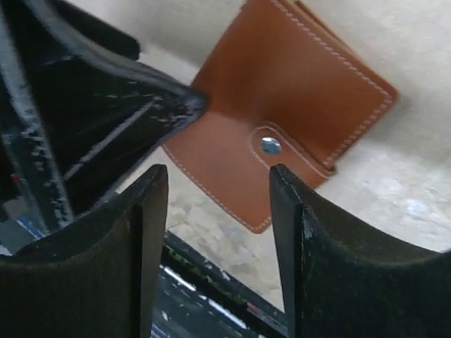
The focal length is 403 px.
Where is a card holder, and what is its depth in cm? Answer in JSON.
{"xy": [291, 108], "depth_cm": 17.2}
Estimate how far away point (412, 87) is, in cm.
16.4
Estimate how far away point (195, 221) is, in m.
0.251
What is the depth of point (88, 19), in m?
0.192
